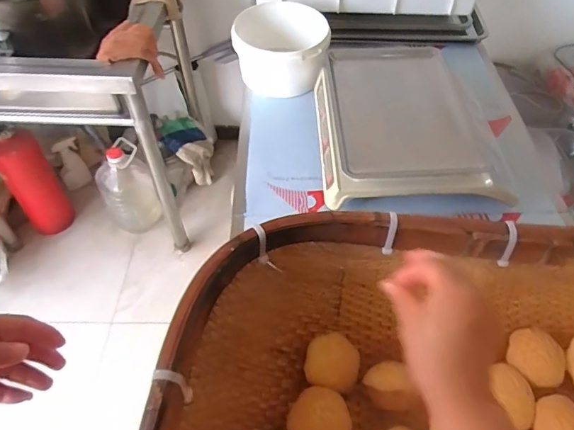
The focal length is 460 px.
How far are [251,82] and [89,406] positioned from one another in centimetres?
101.0

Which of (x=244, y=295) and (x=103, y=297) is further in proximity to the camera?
(x=103, y=297)

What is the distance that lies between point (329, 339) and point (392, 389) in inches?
3.65

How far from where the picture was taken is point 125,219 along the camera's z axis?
1570 millimetres

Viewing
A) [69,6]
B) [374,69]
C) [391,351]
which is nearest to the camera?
[391,351]

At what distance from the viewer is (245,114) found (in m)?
1.004

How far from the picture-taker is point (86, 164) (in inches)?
68.18

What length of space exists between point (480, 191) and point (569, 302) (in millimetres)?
200

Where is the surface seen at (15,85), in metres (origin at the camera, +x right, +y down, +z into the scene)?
(-0.561, -0.274, 0.968)

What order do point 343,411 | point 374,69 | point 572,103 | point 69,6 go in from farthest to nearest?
point 572,103 → point 69,6 → point 374,69 → point 343,411

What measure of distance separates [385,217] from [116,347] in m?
1.141

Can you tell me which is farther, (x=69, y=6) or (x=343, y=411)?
(x=69, y=6)

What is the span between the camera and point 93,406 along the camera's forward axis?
1.404 meters

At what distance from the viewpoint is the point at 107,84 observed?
3.206 ft

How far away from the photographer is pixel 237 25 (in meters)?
1.037

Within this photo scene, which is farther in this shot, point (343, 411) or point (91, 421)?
point (91, 421)

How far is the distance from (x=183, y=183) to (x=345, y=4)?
32.63 inches

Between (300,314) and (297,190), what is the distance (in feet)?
0.846

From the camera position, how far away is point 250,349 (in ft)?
1.941

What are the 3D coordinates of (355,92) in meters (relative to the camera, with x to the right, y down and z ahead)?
(0.133, -0.237, 0.850)

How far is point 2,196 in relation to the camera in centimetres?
144.0

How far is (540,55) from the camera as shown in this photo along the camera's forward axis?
146.5 centimetres

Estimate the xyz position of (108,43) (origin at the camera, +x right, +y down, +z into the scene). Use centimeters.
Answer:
(-41.4, -40.4, 105.7)
